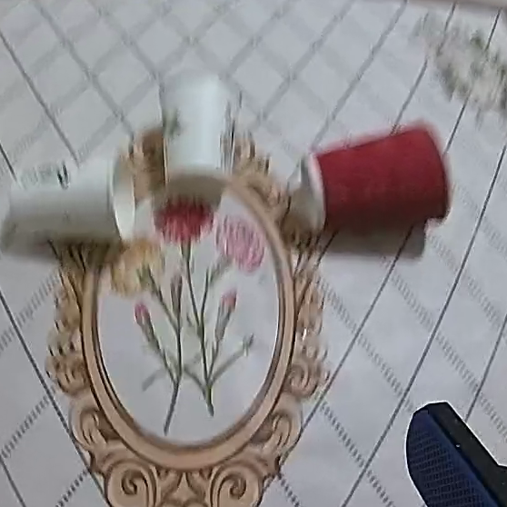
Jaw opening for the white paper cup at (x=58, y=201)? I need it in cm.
6.2 cm
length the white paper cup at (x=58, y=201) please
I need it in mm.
100 mm
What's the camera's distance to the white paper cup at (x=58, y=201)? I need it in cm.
42.6 cm
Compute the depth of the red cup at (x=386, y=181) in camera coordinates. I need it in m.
0.414 m
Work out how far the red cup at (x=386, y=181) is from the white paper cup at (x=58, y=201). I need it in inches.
10.1 in
